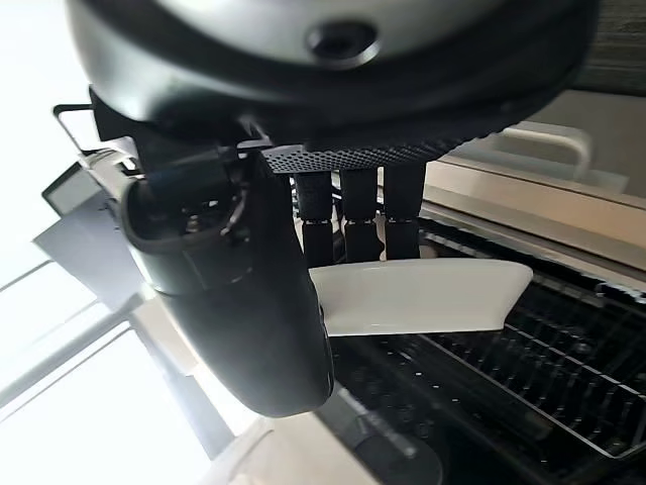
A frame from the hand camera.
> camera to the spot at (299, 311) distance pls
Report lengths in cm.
6.9 cm
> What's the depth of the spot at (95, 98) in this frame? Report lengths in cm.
5.0 cm
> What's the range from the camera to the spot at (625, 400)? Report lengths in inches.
13.3 in
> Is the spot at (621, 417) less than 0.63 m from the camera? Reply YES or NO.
YES
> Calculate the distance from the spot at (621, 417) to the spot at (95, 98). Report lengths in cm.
51.0 cm
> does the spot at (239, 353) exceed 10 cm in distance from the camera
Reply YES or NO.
NO
